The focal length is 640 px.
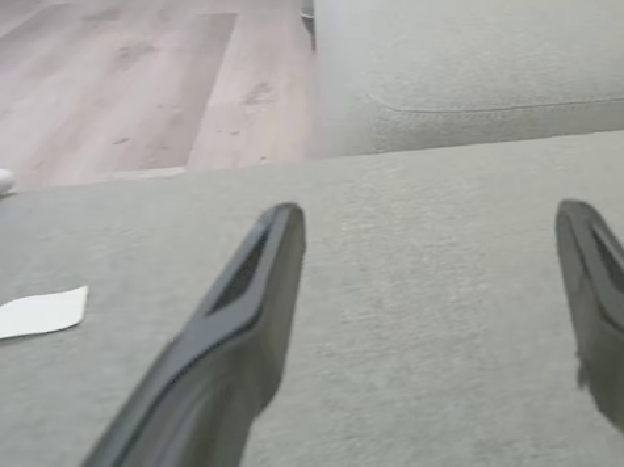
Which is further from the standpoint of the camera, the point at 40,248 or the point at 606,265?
the point at 40,248

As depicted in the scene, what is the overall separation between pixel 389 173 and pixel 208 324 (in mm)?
283

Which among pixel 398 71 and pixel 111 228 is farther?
pixel 398 71

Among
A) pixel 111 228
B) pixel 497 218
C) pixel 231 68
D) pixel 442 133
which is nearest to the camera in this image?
pixel 497 218

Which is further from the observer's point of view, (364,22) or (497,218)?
(364,22)

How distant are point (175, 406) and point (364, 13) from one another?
2.551ft

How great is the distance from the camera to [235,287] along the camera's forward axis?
3.63 inches

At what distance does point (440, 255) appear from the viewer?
0.895 feet

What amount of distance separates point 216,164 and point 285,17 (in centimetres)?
111.8

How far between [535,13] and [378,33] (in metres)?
0.176

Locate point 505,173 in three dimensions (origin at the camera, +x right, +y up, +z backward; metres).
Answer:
(0.105, 0.032, -0.340)

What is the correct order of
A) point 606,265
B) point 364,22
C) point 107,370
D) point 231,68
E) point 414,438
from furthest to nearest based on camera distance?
point 231,68 > point 364,22 > point 107,370 > point 414,438 > point 606,265

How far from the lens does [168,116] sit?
58.36 inches

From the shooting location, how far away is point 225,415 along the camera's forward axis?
78mm

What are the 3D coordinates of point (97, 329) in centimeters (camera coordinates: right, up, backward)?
(-7.8, -3.5, -26.0)

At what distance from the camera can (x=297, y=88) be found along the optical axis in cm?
157.2

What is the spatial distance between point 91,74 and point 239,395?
1857 mm

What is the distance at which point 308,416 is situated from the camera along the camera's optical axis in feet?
0.687

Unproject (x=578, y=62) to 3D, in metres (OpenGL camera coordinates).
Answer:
(0.253, 0.163, -0.571)

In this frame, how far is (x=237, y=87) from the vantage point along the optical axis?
1.622m

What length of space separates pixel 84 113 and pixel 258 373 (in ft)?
5.131

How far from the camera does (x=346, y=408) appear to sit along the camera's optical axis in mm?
210

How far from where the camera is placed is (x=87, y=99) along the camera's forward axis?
1613 millimetres
